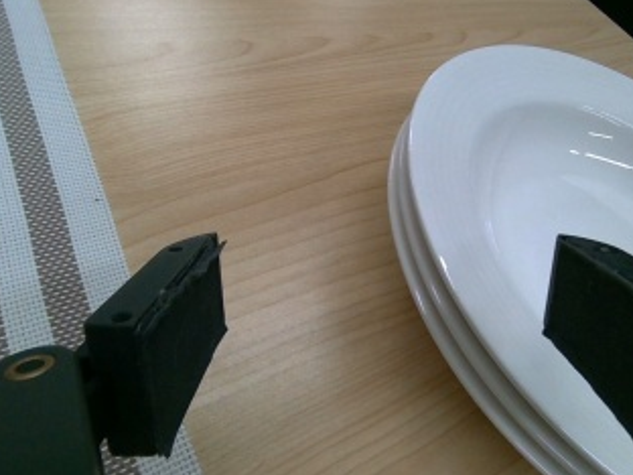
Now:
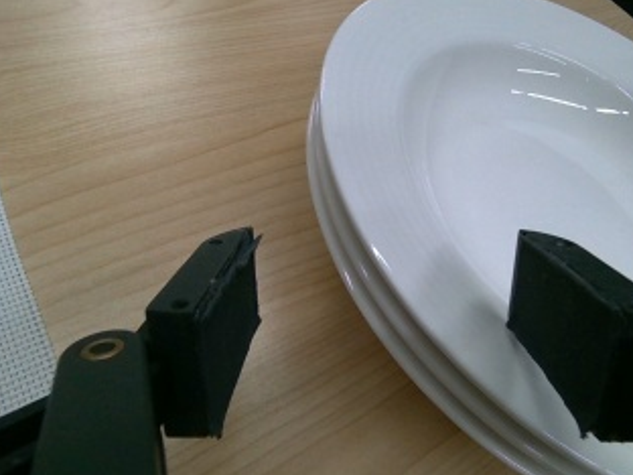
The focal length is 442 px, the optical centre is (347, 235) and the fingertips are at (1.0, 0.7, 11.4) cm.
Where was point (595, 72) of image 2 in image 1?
out of view
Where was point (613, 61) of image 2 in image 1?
out of view
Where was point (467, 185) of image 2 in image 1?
[523, 234]
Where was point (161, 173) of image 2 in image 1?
[247, 211]
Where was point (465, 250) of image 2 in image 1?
[524, 290]
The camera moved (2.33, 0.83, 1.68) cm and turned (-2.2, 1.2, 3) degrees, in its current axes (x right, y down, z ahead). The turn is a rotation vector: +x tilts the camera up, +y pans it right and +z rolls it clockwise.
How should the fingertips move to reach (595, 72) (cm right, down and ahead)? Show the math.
Match in image 1: out of view, so can't triangulate
Depth ~ 20.1 cm
Right of the camera ~ 11.4 cm
Down from the camera ~ -7.5 cm
Offset = (right, down, depth) - fingertips = (11.4, -7.5, 20.1) - (1.0, 0.7, 11.4) = (10.4, -8.2, 8.7) cm
Would closing now pinch that exact spot? no
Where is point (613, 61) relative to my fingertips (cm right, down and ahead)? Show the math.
Match in image 1: out of view, so can't triangulate
Depth ~ 20.6 cm
Right of the camera ~ 12.6 cm
Down from the camera ~ -8.2 cm
Offset = (right, down, depth) - fingertips = (12.6, -8.2, 20.6) - (1.0, 0.7, 11.4) = (11.6, -8.9, 9.2) cm
Would closing now pinch that exact spot? no
